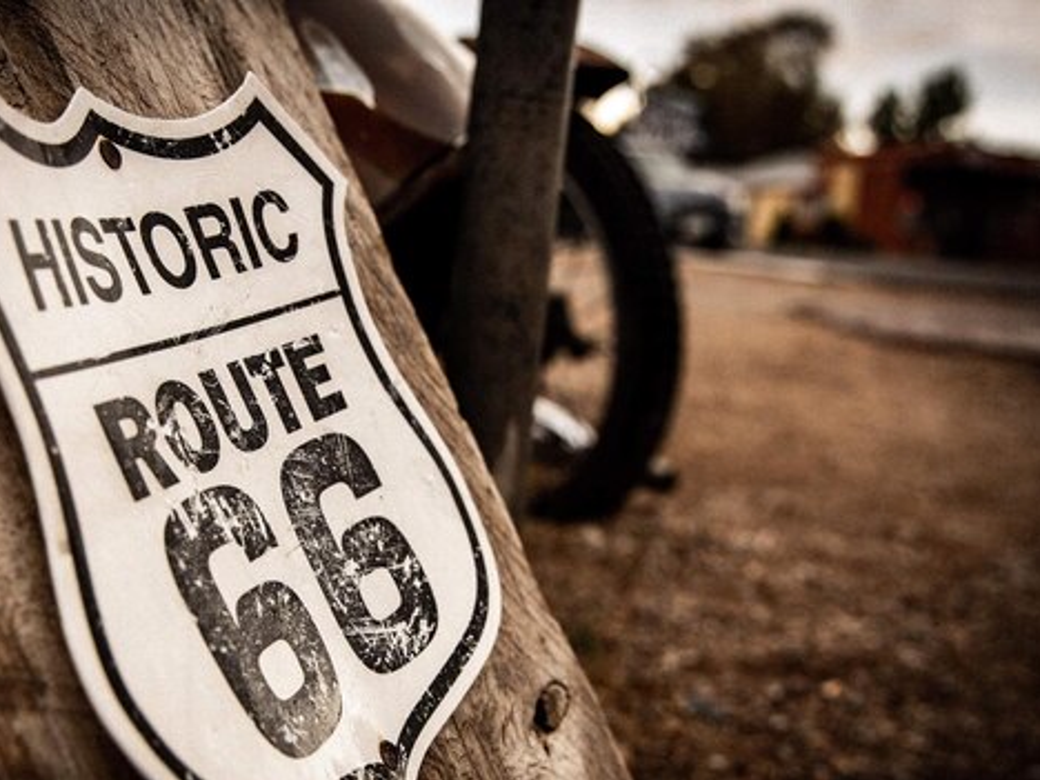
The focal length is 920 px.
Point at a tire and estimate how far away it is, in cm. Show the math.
Position in the image: (625, 307)
Edge pixels: (572, 121), (634, 485)
Size in the image = sqrt((634 - 572)**2 + (485 - 121)**2) = 369 px
Actual size ~ 51.8 cm
Distance from the camera = focal length * actual size / size in the image = 920 * 51.8 / 369 = 129.1 cm
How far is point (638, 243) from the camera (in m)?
1.265
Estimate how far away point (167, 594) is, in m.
0.491
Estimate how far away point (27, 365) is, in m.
0.478
